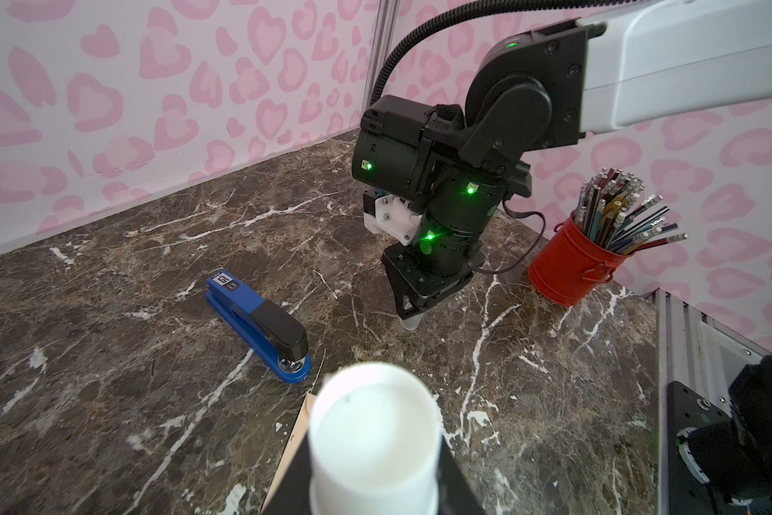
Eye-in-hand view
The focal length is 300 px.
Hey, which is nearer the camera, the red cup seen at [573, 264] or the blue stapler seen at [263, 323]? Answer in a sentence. In this photo, of the red cup seen at [573, 264] and the blue stapler seen at [263, 323], the one closer to the camera is the blue stapler.
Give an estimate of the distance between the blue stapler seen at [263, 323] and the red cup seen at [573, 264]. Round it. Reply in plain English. Straight-line distance, the blue stapler seen at [263, 323] to the red cup seen at [573, 264]: 43cm.
